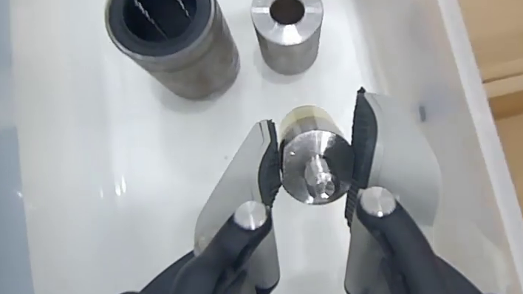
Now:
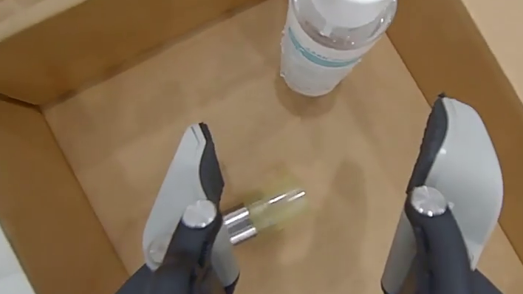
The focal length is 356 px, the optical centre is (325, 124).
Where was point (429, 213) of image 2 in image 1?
on the gripper
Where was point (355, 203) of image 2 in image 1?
out of view
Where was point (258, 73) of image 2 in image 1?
out of view
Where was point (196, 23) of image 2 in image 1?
out of view
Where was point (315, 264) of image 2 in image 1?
out of view
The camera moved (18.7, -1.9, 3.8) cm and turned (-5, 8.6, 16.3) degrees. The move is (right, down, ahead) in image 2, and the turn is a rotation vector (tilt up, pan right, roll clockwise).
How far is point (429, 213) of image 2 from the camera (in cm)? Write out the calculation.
Match in image 1: it moves with the camera, so can't triangulate
Depth by eye ≈ 8.5 cm
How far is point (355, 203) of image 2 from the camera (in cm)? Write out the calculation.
Match in image 1: out of view, so can't triangulate
Depth by eye ≈ 21.5 cm
